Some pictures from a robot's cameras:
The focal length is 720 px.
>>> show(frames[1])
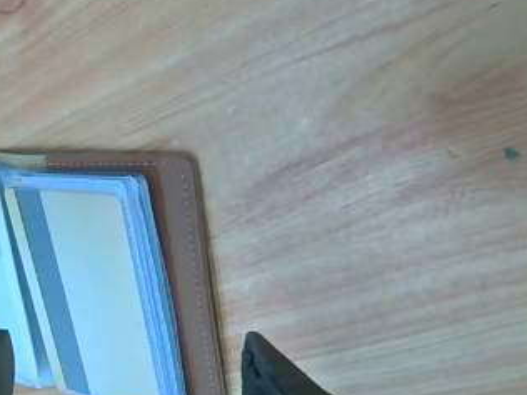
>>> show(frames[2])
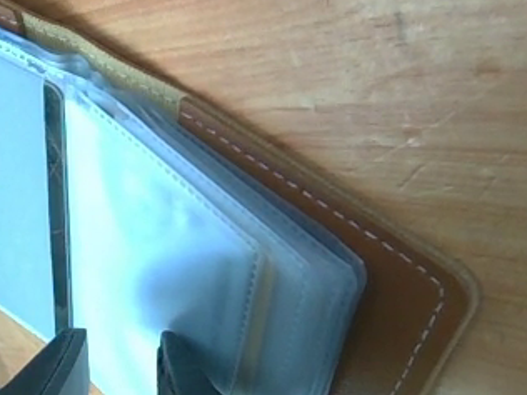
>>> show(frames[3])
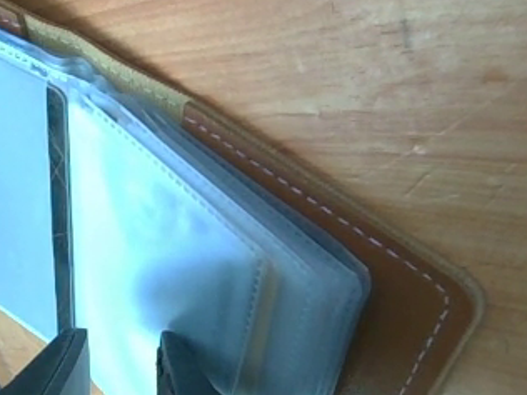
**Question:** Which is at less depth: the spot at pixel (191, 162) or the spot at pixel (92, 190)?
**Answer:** spot at pixel (191, 162)

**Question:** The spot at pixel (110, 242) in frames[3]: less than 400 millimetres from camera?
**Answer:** Yes

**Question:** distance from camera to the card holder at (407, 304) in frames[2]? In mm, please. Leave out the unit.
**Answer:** 108

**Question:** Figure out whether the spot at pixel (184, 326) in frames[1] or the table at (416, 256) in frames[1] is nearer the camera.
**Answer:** table at (416, 256) in frames[1]

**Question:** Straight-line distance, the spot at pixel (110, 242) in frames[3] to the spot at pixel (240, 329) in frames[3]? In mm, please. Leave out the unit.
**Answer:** 38

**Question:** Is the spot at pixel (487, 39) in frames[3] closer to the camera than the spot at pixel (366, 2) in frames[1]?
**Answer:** Yes

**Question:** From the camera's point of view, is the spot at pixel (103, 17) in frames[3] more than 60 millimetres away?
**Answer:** Yes

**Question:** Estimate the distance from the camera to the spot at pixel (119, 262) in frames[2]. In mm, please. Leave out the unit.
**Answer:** 148

